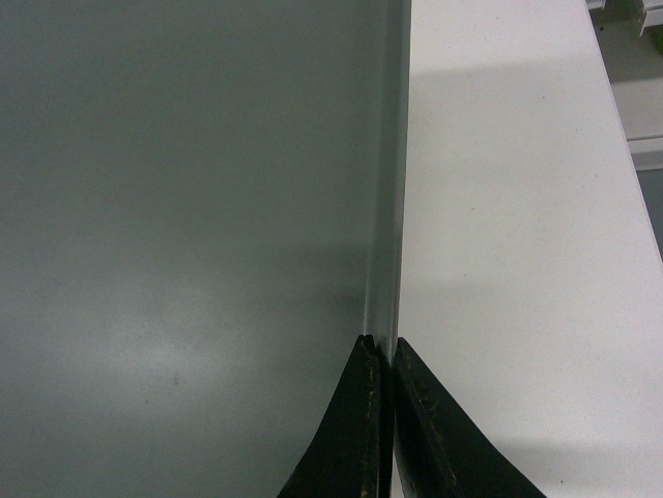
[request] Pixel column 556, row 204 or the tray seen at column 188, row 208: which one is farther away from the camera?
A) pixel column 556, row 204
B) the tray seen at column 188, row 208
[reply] A)
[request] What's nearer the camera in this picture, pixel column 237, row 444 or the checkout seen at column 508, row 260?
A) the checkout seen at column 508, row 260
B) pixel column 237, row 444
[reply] B)
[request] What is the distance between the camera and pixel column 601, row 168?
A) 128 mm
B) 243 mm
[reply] B)
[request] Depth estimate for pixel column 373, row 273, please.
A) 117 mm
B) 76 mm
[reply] A)
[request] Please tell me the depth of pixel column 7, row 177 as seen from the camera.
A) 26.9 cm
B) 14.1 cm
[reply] B)
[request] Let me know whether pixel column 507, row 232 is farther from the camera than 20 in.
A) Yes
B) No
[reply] B)
